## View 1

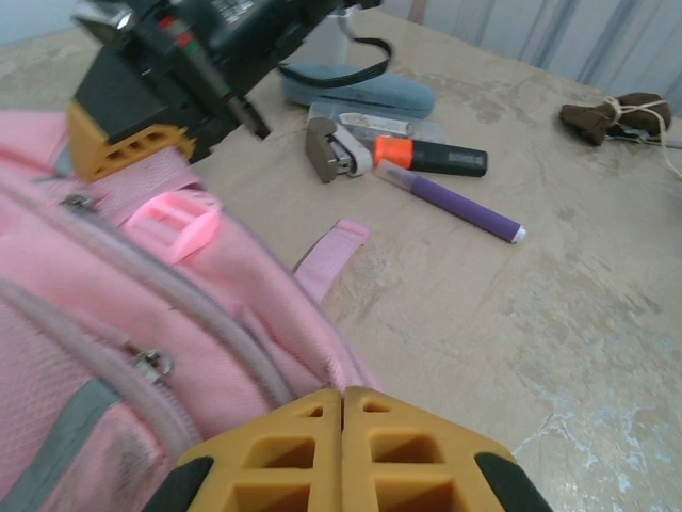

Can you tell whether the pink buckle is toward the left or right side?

left

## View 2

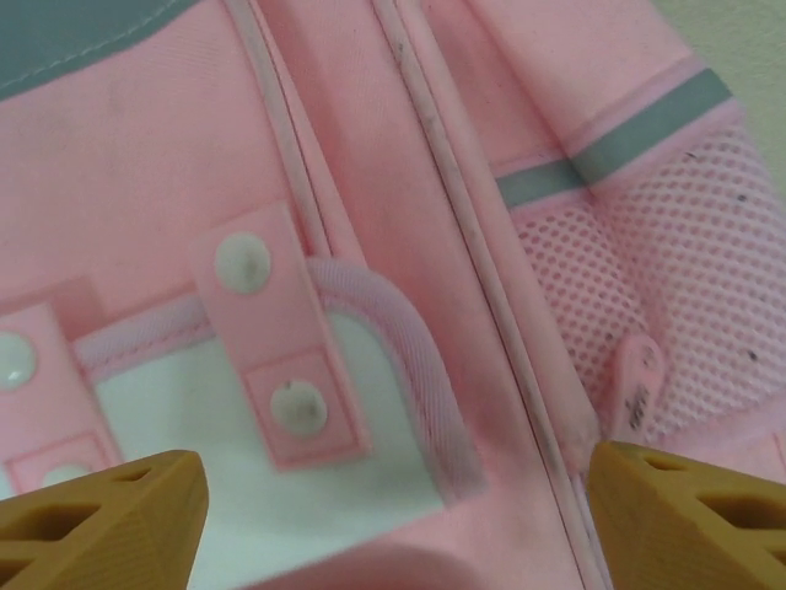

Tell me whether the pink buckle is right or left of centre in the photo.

left

